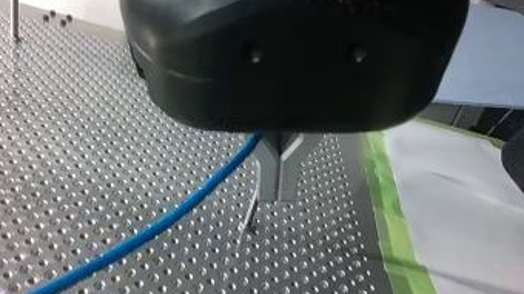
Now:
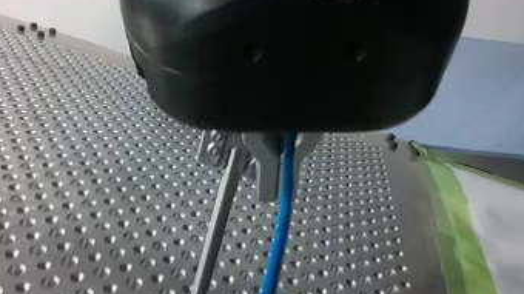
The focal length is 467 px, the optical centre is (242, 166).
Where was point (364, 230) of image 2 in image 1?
[323, 162]
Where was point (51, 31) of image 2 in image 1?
[68, 17]
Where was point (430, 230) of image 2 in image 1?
[361, 159]
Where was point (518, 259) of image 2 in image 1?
[412, 172]
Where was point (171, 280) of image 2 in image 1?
[229, 201]
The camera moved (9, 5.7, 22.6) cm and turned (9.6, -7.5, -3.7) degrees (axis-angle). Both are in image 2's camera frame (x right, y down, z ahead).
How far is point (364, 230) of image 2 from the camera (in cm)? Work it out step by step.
In image 1: (323, 162)
Lens distortion: small
Corrected for the turn = (323, 162) rotated by (-9.6, 7.5, 3.7) degrees = (387, 250)
Disparity in x = 387 − 364 = 23 px
Pixels from centre = 387 − 242 = 145 px
Depth = (focal length × move right − pixels from centre × move ahead) ÷ disparity = (467 × 9 − 145 × 22.6) ÷ 23 = (4203 − 3277) ÷ 23 = 926 ÷ 23 = 40.3 cm
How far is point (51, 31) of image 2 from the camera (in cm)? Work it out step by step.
In image 1: (68, 17)
Lens distortion: small
Corrected for the turn = (68, 17) rotated by (-9.6, 7.5, 3.7) degrees = (147, 95)
Disparity in x = 147 − 51 = 96 px
Pixels from centre = 147 − 242 = -95 px
Depth = (focal length × move right − pixels from centre × move ahead) ÷ disparity = (467 × 9 − (-95) × 22.6) ÷ 96 = (4203 − (-2147)) ÷ 96 = 6350 ÷ 96 = 66.1 cm
